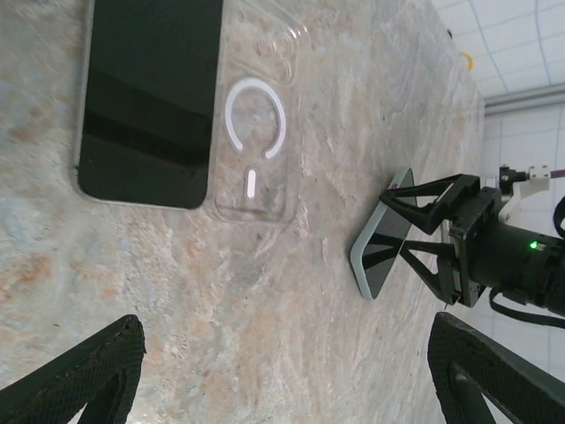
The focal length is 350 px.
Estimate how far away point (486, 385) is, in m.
0.069
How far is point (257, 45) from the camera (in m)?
0.243
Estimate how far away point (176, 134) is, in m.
0.188
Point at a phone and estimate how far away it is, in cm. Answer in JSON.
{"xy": [146, 115], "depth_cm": 17.6}
